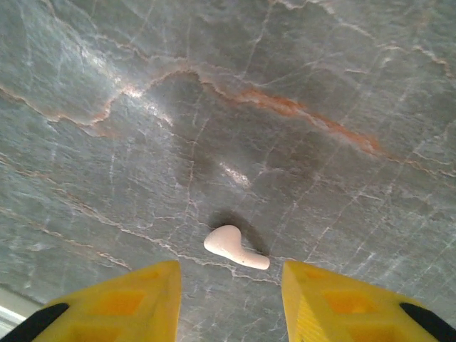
[INFO] end effector to the pale white earbud axial: 2.1 cm.
[INFO] the pale white earbud offset left or right: Left by 0.4 cm.
